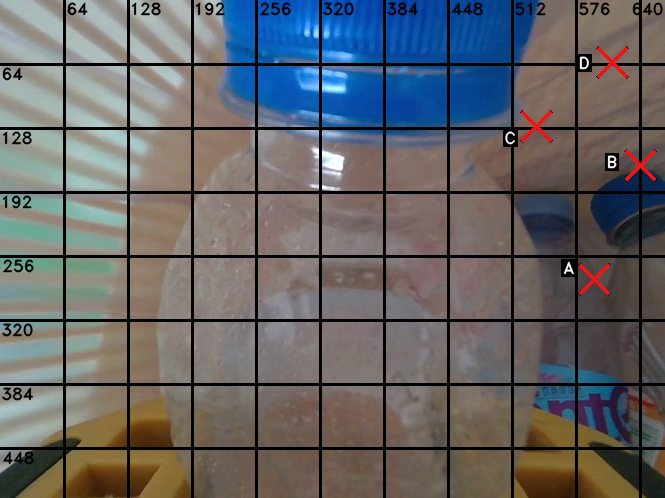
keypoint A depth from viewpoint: 8.0 inches
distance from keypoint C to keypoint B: 2.3 inches
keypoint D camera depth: 4.6 inches
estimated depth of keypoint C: 6.2 inches
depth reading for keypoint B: 6.9 inches
